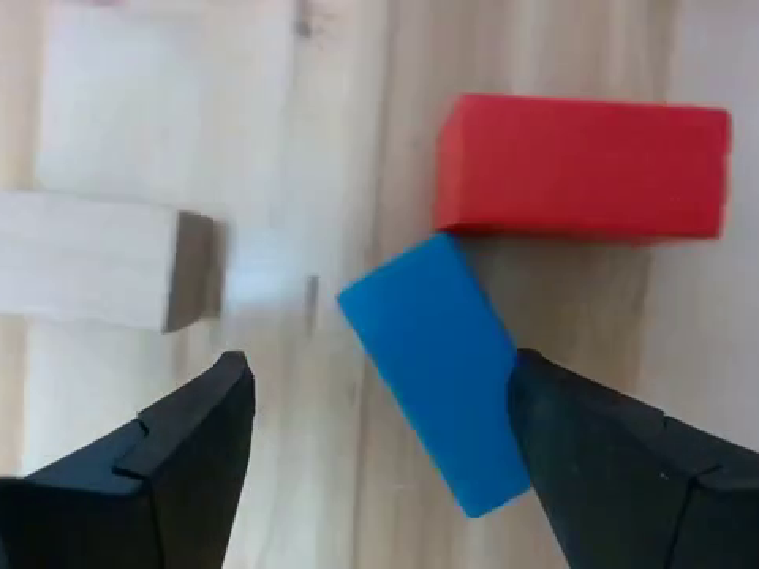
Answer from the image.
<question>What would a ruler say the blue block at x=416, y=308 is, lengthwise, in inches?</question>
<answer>2</answer>
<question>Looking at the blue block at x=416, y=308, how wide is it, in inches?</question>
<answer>1</answer>
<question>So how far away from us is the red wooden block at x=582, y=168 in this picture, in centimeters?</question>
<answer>11</answer>
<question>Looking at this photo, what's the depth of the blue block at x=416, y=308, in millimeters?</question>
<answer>111</answer>
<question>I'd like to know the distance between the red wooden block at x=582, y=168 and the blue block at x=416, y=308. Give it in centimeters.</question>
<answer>5</answer>
